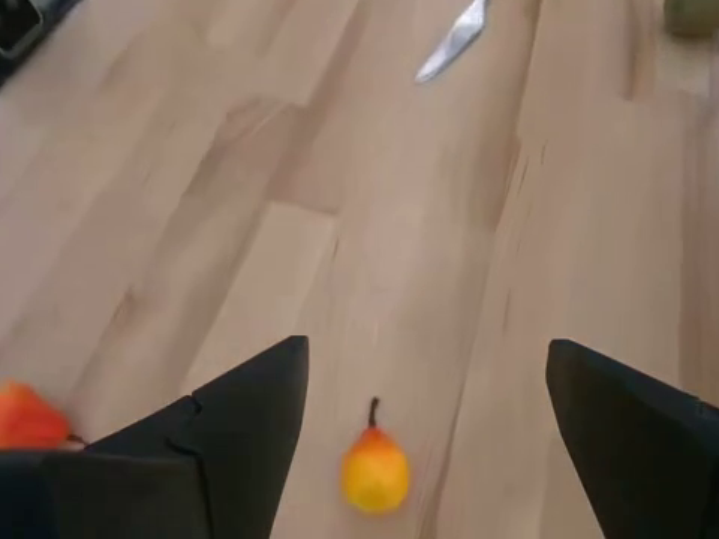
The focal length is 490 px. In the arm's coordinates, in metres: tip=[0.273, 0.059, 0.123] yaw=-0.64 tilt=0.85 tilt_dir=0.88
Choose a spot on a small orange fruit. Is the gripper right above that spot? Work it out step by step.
Small orange fruit: at (376, 463)
Going straight down, the gripper lands at: (399, 440)
Error right in the picture: about -0.010 m
Error up in the picture: about -0.011 m
Picture right, in the arm's axes = (cos(yaw), sin(yaw)) = (cos(-0.64), sin(-0.64)) = (0.802, -0.597)
Picture up, in the arm's axes = (-sin(yaw), cos(yaw)) = (0.597, 0.802)
Move = error right * picture right + error up * picture up = -0.010 * (0.802, -0.597) + (-0.011) * (0.597, 0.802) = (-0.015, -0.003) m
Goal = tip + move = (0.273, 0.059) + (-0.015, -0.003) = (0.258, 0.056) m
Length of the move = sqrt((-0.015)^2 + (-0.003)^2) = 0.015 m
Lined up (within 0.02 m)? 0.015 < 0.02, so yes
